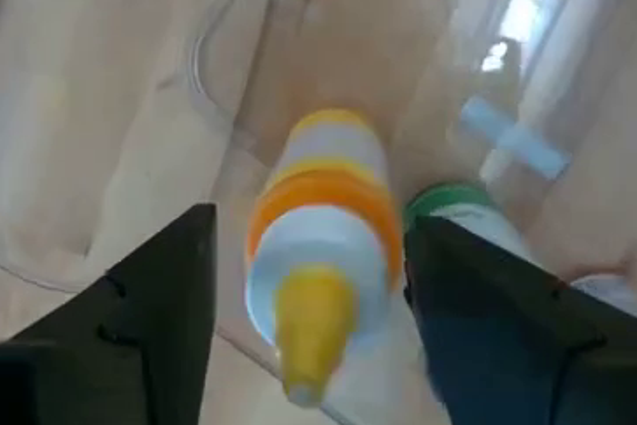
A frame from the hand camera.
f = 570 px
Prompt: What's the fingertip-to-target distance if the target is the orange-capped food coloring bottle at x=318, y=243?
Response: 0.003 m

